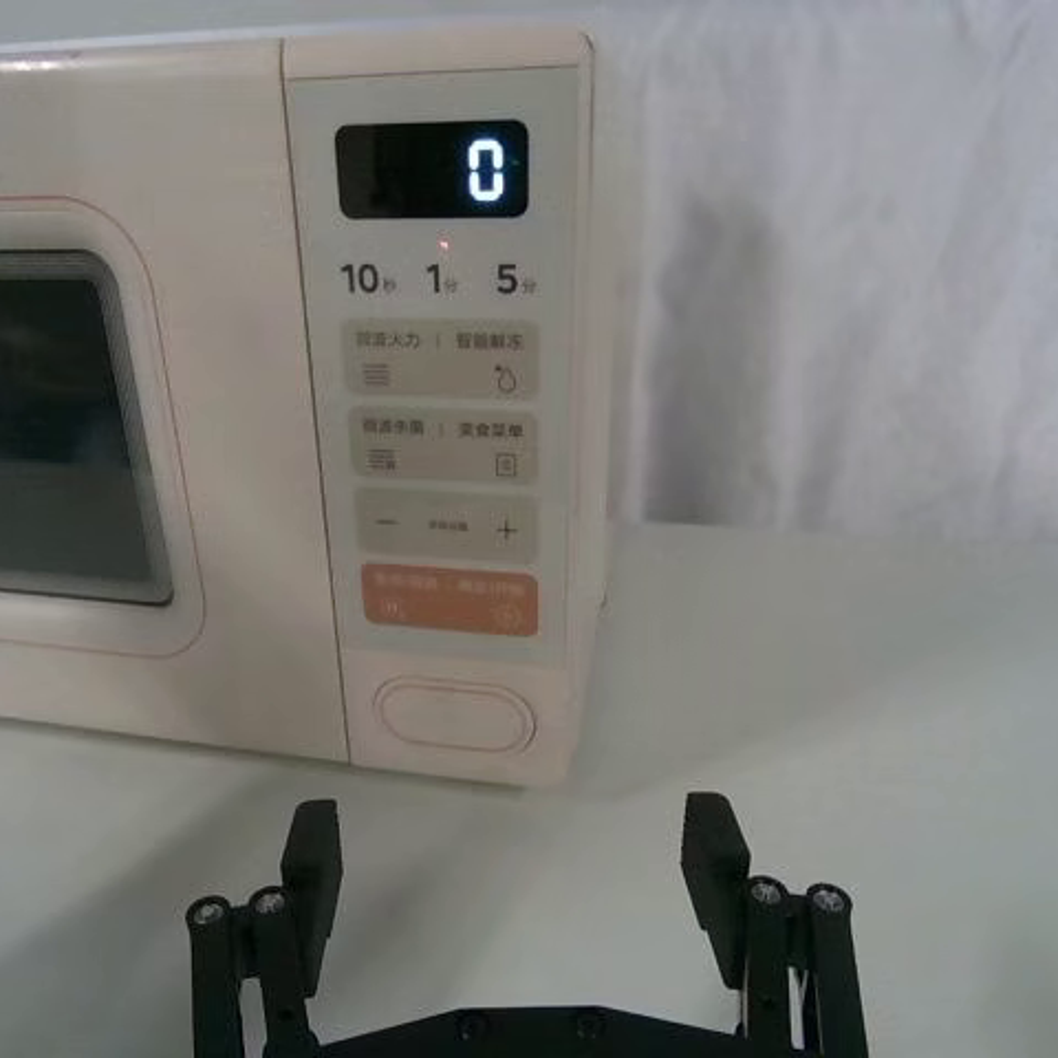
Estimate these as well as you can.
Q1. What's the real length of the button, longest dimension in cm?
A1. around 5.8 centimeters

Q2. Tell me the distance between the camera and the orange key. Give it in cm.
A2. around 28.6 centimeters

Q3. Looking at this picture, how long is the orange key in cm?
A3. around 5.9 centimeters

